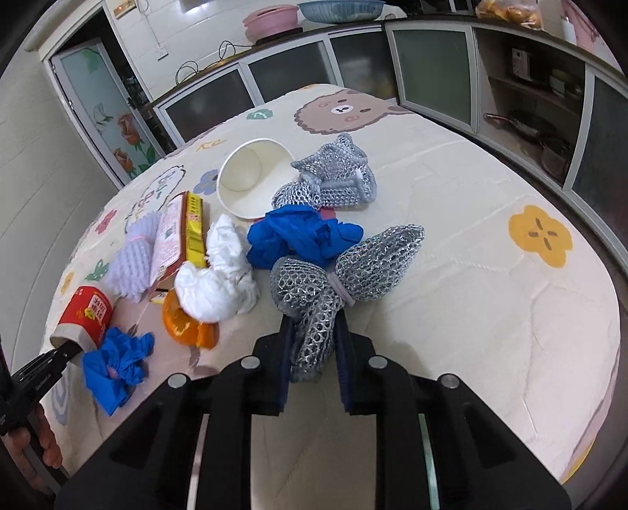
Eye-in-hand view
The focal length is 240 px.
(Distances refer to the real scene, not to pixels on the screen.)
- Euclidean distance the spot at pixel column 354, row 315 to the spot at pixel column 370, row 97: 0.411 meters
- the spot at pixel column 436, row 341 / the spot at pixel column 418, row 352 distance: 0.012 meters
- viewer distance to the spot at pixel column 231, row 350: 0.145 meters
- the spot at pixel column 436, row 341 or the spot at pixel column 354, row 315 farther away: The spot at pixel column 354, row 315
- distance from camera to the spot at pixel column 517, row 243: 0.129 meters
